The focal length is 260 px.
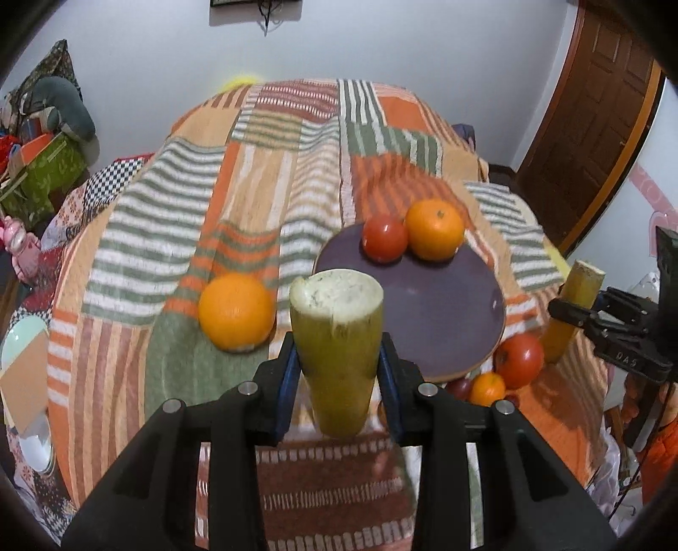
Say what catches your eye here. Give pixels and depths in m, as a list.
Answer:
- patchwork-covered bed (178,212): 0.267 m
- purple round plate (445,305): 0.239 m

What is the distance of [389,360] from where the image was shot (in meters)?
0.097

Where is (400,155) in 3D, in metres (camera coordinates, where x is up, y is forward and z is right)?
(0.195, 0.394, 0.100)

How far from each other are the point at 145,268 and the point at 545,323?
45.6cm

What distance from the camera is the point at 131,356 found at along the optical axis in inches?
6.70

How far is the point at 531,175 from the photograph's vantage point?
1.606 m

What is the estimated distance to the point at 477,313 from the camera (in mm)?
231

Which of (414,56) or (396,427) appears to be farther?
(414,56)

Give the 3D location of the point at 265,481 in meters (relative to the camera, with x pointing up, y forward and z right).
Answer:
(-0.138, 0.127, -0.050)

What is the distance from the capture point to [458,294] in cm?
24.8

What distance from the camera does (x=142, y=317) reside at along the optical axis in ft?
0.650

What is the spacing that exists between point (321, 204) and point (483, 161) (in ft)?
1.557

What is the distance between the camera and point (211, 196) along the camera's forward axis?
301mm

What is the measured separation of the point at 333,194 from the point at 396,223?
0.339 ft

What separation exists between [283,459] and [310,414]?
4.0 cm

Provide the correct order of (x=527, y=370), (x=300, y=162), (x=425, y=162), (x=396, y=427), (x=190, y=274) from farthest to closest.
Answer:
(x=425, y=162) → (x=300, y=162) → (x=190, y=274) → (x=527, y=370) → (x=396, y=427)

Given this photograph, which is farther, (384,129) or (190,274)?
(384,129)

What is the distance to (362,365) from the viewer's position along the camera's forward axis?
0.098m
